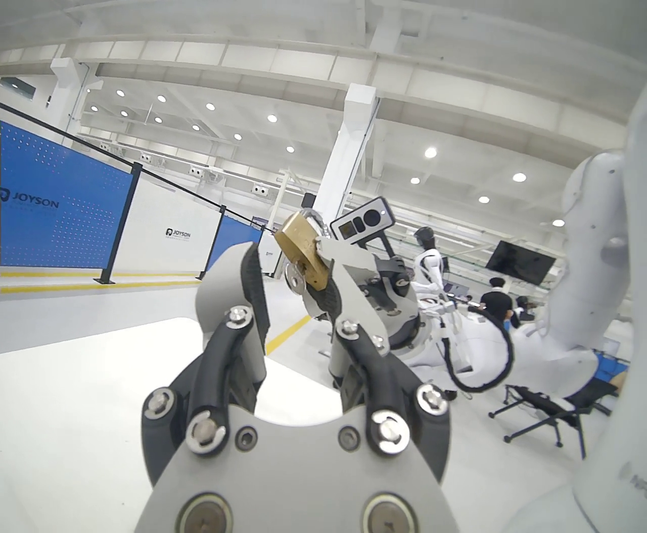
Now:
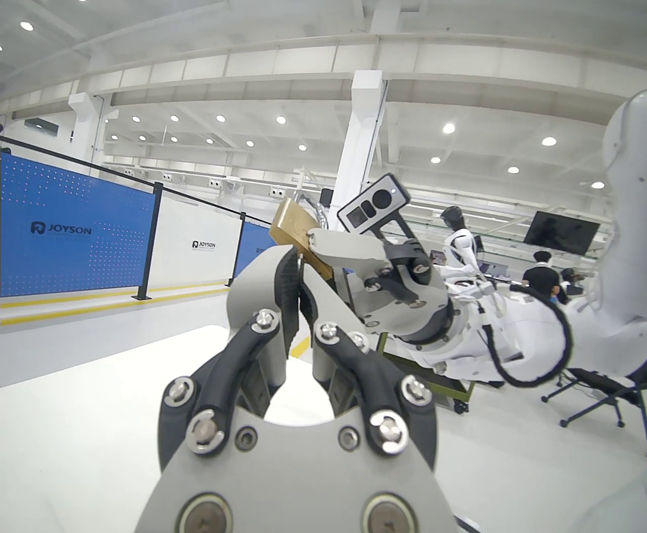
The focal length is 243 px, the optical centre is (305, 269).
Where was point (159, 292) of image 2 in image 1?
[124, 278]
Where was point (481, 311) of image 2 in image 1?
[442, 325]
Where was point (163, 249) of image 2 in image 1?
[134, 232]
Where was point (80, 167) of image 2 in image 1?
[53, 135]
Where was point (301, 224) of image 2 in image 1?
[304, 234]
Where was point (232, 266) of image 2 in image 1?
[205, 259]
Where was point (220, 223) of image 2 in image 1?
[198, 213]
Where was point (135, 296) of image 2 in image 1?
[98, 278]
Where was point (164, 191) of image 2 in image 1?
[142, 172]
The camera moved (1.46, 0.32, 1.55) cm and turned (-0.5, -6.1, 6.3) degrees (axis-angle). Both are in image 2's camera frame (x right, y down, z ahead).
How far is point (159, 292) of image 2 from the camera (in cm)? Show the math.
In image 1: (124, 278)
Lens distortion: small
Without the rotation = (124, 278) rotated by (0.5, 6.1, -6.3) degrees = (163, 292)
Shift in x = 163 − 159 = 4 px, too small to triangulate
Depth by eye ≈ 256.6 cm
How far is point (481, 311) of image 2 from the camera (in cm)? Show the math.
In image 1: (442, 325)
Lens distortion: small
Without the rotation = (442, 325) rotated by (0.5, 6.1, -6.3) degrees = (484, 309)
Shift in x = 484 − 481 = 3 px, too small to triangulate
Depth by eye ≈ 20.8 cm
